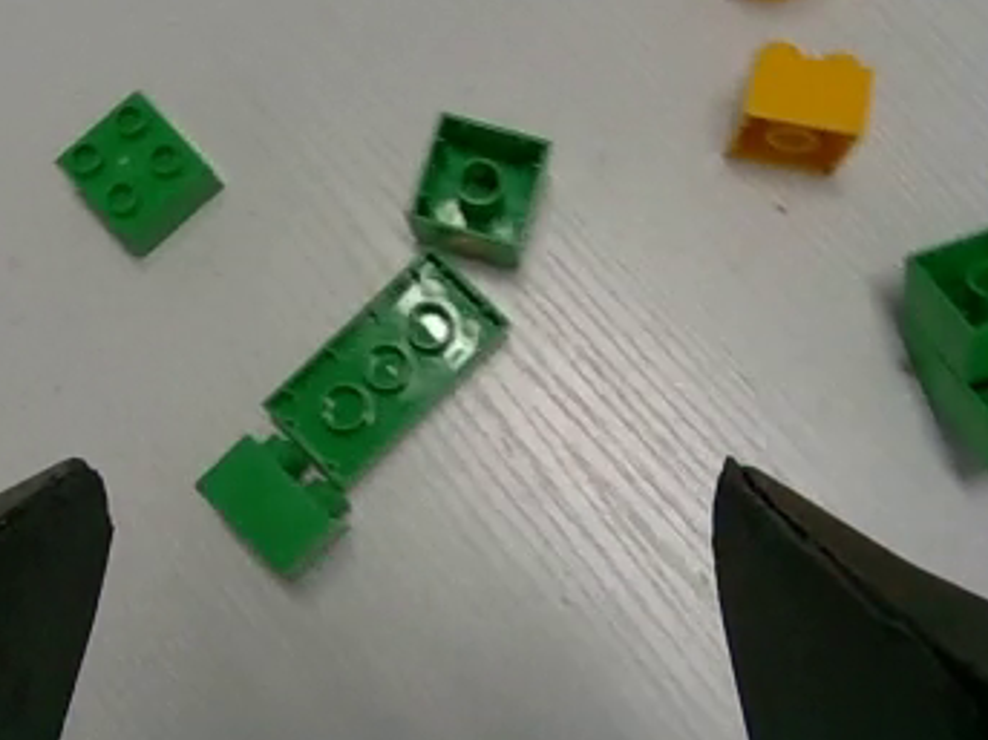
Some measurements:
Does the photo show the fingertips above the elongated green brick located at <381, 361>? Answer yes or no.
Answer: no
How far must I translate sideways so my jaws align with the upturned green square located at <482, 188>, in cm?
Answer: right by 1.2 centimetres
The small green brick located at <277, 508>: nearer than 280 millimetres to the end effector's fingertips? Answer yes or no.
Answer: yes
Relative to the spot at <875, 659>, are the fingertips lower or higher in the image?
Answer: higher
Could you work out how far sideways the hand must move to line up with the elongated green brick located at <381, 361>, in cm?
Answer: left by 1.5 centimetres
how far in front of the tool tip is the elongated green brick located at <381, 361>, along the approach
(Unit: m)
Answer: 0.115 metres
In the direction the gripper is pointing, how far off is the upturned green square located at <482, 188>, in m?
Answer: 0.153 metres
